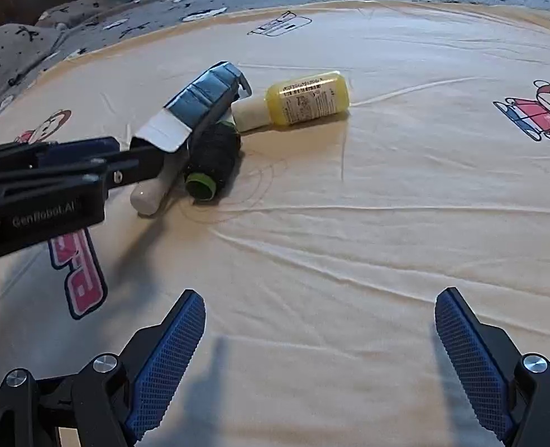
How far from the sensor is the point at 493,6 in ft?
1.132

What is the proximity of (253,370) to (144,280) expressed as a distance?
7.9cm

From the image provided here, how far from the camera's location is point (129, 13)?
80.9 cm

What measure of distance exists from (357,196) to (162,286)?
0.112 m

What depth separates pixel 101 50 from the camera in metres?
0.552

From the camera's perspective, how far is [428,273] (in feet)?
0.456

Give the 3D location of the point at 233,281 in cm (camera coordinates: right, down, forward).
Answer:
(-2.0, 2.7, 16.0)

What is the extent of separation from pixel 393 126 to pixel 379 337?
0.479ft

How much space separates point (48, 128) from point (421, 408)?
19.15 inches

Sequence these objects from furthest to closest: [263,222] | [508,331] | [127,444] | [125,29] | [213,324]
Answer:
[125,29], [263,222], [213,324], [508,331], [127,444]

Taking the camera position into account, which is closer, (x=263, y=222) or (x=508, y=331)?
(x=508, y=331)

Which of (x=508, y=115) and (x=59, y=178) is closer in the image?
(x=59, y=178)

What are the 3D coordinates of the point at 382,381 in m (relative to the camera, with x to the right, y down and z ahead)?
(0.038, 0.060, 0.114)

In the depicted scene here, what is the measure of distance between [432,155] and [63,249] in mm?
245

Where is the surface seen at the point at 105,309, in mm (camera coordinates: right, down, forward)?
(-91, 46, 164)

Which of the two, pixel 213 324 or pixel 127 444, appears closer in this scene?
pixel 127 444

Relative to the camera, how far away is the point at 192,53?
0.401 meters

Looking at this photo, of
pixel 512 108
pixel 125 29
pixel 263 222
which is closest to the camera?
pixel 263 222

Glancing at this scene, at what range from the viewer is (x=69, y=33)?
32.79 inches

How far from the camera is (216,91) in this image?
0.243 metres

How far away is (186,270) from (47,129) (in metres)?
0.359

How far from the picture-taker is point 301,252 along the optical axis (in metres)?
0.163

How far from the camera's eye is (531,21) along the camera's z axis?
1.045 feet
